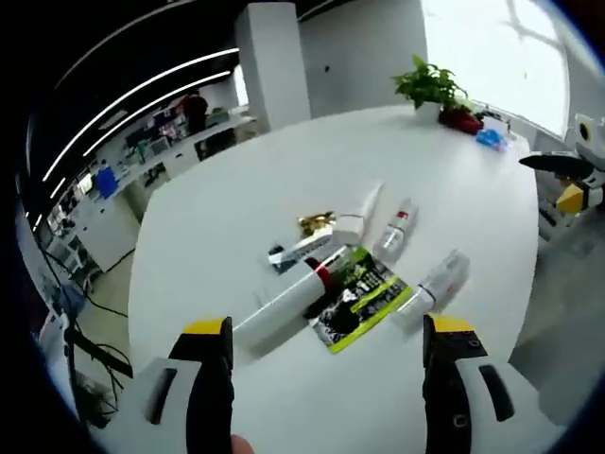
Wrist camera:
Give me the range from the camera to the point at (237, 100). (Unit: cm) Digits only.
430.8

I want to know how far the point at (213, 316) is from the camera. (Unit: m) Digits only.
0.221

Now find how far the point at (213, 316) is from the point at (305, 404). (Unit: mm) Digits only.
162

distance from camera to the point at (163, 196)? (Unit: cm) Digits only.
59.9

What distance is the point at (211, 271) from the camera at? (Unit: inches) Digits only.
11.0

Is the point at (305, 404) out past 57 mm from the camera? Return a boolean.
true

